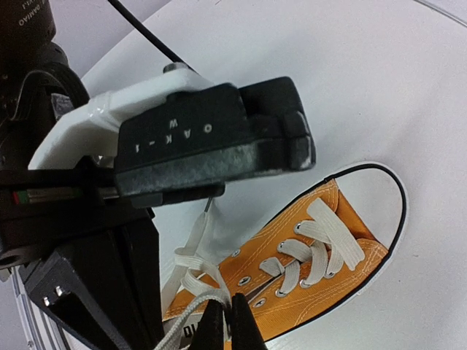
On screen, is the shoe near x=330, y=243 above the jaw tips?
Yes.
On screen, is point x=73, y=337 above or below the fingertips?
Below.
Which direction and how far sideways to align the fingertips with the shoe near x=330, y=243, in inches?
2.4in to the right.
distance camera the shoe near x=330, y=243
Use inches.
Around 5.6in.
